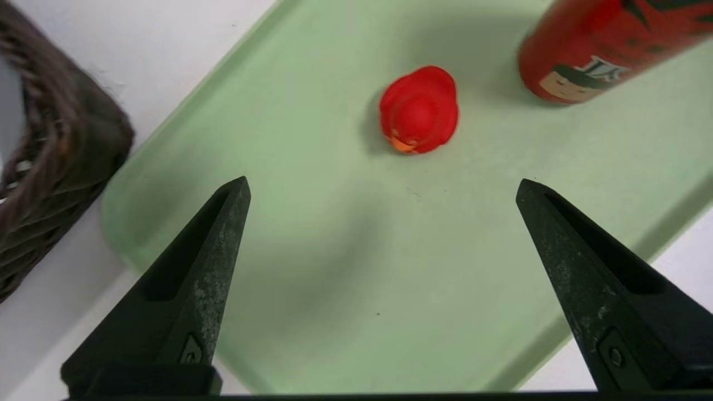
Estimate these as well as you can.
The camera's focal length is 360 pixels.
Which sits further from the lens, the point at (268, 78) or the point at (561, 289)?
the point at (268, 78)
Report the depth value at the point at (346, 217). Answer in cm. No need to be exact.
23 cm
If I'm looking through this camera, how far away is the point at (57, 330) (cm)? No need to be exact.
25 cm
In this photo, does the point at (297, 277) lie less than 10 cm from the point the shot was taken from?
no
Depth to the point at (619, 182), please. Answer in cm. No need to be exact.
22 cm
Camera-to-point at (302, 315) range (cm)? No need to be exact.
23 cm
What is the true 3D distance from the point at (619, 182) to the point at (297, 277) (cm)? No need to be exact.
21 cm
